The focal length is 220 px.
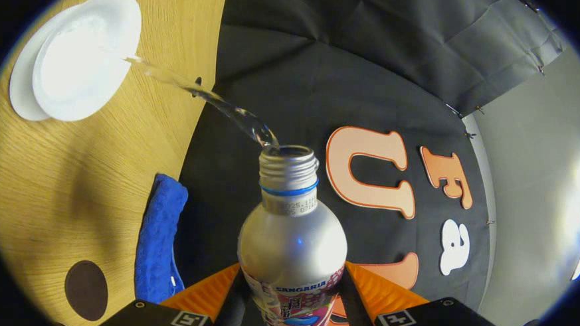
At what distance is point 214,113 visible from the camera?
0.58 m

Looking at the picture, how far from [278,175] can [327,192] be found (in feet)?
1.46

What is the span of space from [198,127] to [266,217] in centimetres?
55.1

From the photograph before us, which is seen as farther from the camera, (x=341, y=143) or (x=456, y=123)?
(x=456, y=123)

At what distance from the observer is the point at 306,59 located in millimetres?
707

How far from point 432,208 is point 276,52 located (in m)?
0.83

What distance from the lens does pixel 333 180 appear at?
533 millimetres

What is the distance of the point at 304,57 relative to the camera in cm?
71.0

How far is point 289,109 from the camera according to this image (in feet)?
2.03

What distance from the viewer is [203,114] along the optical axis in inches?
23.12

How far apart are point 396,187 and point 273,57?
0.66 meters

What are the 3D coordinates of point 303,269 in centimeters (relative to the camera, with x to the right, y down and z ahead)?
(0.6, 5.5, 8.6)

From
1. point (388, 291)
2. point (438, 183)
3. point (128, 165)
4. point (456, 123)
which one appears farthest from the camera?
point (456, 123)

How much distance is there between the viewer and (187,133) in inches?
19.62

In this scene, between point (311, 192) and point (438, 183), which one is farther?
point (438, 183)

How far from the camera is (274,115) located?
23.63 inches

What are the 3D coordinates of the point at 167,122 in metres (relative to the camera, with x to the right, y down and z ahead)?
(-0.235, -0.090, 0.358)
